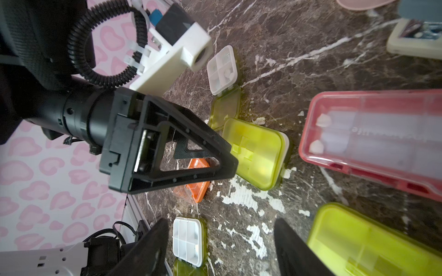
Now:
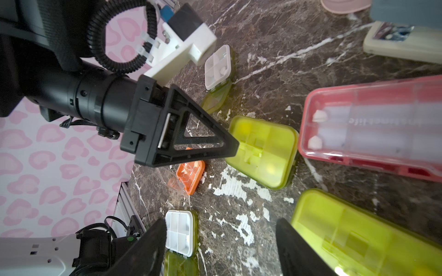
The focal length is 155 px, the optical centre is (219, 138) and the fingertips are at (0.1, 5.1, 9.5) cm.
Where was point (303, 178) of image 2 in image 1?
[320, 189]
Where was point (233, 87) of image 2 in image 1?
[240, 91]
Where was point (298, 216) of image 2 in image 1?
[317, 232]
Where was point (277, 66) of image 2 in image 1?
[288, 69]
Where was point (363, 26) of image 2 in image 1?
[385, 23]
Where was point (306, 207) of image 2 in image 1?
[324, 222]
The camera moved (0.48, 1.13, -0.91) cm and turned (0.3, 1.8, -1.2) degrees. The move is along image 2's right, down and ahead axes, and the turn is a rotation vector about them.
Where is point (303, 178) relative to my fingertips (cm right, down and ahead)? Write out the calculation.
In image 1: (320, 189)
Lens distortion: small
Corrected for the turn = (320, 189) rotated by (-0.3, -1.8, 1.2) degrees = (312, 191)
Disparity in y = 191 - 178 = 13 px
Pixels from centre = 191 - 138 = 53 px
Depth = (focal length * move down - pixels from centre * move ahead) / disparity = (155 * 1.13 - 53 * (-0.91)) / 13 = (175.15 - (-48.23)) / 13 = 223.38 / 13 = 17.2 cm
Right of the camera: about 9.4 cm
Down from the camera: about 4.1 cm
From the fingertips = (right, down, depth) - fingertips = (9.4, 4.1, 17.2) - (0.1, 5.1, 9.5) = (9.3, -1.0, 7.7) cm
Would closing now pinch that exact spot? no
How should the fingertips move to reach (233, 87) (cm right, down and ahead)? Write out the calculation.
In image 1: (240, 91)
Lens distortion: small
Corrected for the turn = (240, 91) rotated by (-0.3, -1.8, 1.2) degrees = (236, 92)
Disparity in y = 92 - 87 = 5 px, too small to triangulate
Depth: about 27.9 cm
Right of the camera: about 2.5 cm
Down from the camera: about -8.5 cm
From the fingertips = (right, down, depth) - fingertips = (2.5, -8.5, 27.9) - (0.1, 5.1, 9.5) = (2.4, -13.6, 18.4) cm
Would closing now pinch that exact spot? no
